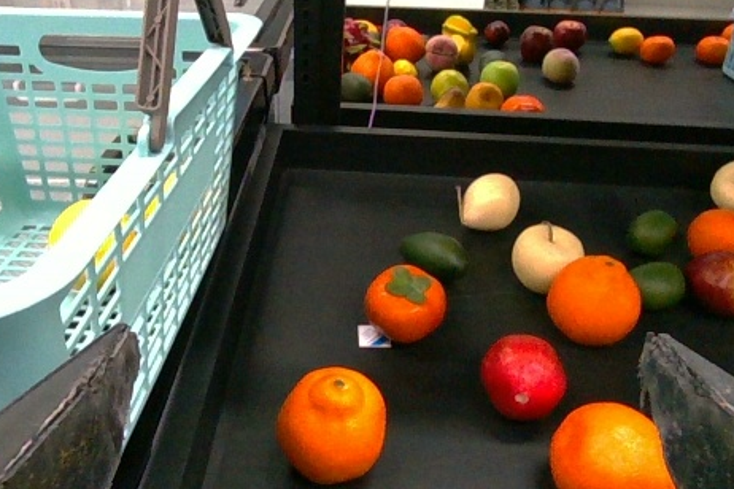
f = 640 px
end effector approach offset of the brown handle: 9 in
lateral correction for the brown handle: left
